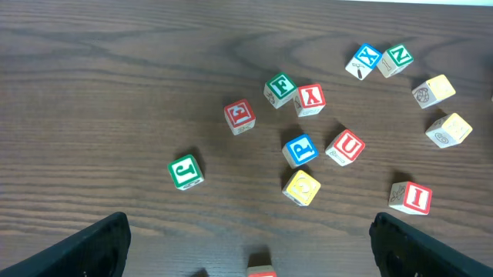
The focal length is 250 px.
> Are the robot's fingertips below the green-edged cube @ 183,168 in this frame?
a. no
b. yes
b
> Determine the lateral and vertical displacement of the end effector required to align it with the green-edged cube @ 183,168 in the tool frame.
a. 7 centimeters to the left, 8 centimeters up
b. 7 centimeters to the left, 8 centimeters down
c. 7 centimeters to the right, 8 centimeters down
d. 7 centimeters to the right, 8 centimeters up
b
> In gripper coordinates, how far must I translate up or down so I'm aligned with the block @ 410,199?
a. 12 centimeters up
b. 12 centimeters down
b
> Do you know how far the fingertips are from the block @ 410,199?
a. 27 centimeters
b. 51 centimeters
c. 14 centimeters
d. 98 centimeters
a
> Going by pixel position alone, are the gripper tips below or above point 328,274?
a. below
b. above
b
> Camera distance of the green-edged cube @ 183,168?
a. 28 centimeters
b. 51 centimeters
a
